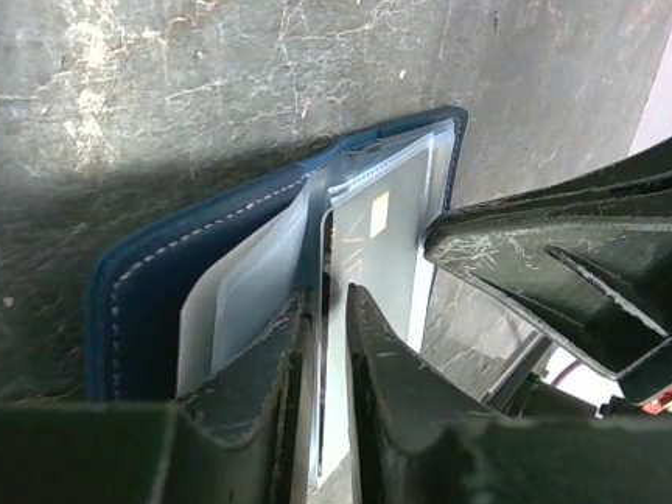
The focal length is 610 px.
Operator: Quick sanity check: pixel (x=329, y=380) more than 12 cm out from the camera? Yes or no?
Robot: Yes
Operator: Quick sanity check: pixel (x=5, y=282) more than 18 cm out from the camera? Yes or no?
Robot: No
Operator: Quick sanity check: pixel (x=3, y=128) more than 20 cm out from the camera? Yes or no?
Robot: No
Operator: Quick sanity check: pixel (x=402, y=147) more than 36 cm out from the camera? Yes or no?
Robot: No
